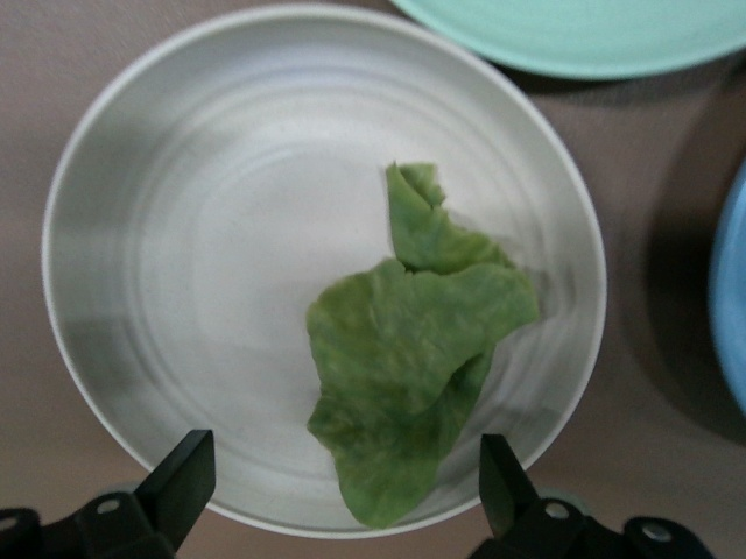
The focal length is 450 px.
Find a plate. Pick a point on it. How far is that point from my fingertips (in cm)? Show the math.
Where the fingertips would meet: at (348, 455), depth ~ 16.4 cm
Plate: at (218, 186), depth ~ 16.9 cm
Ahead = object depth - fingertip depth = 16.9 - 16.4 = 0.5 cm
Right of the fingertips ~ -4.9 cm
Down from the fingertips ~ -9.9 cm
Straight-line distance = sqrt(ahead**2 + right**2 + down**2) = sqrt(0.5**2 + (-4.9)**2 + (-9.9)**2) = 11.1 cm
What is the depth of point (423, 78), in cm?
14.3
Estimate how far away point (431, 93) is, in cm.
14.6
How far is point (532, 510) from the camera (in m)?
0.106
